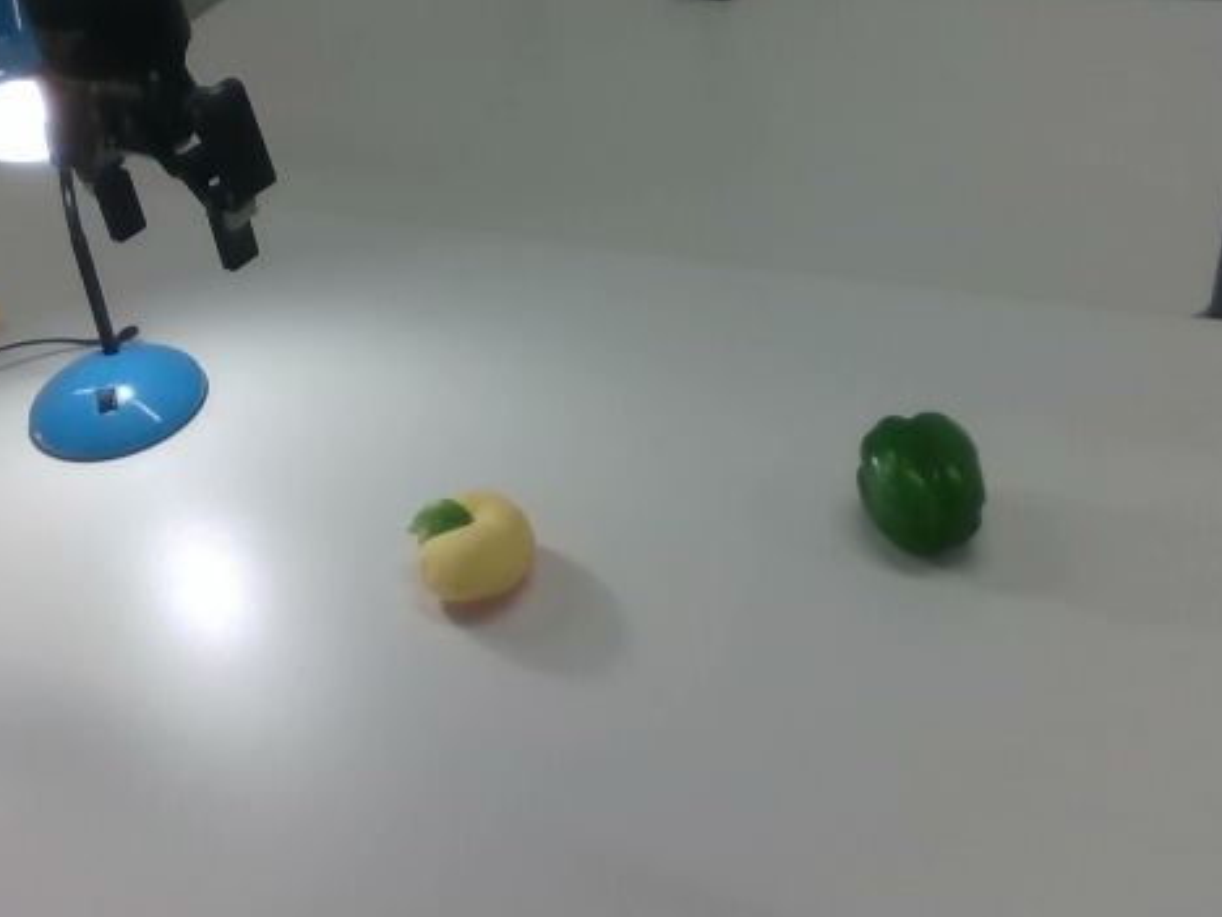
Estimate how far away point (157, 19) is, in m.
0.78
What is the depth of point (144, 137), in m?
0.80
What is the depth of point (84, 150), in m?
0.84
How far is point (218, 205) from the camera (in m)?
0.81
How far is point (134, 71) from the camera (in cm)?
77.6
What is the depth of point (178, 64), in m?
0.79
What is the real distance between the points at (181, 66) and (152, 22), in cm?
2.9
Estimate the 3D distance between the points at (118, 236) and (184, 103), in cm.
12.5
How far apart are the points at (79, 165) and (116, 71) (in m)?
0.11
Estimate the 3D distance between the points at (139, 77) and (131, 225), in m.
0.13
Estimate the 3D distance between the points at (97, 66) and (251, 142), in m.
0.08
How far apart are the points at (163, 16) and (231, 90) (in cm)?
4.8
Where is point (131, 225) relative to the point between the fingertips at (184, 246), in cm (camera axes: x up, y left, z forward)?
1.3, 3.4, 2.2
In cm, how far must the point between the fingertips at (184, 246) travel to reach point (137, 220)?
4.3
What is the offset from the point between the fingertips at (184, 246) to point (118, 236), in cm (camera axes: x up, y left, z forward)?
0.6, 4.0, 1.6
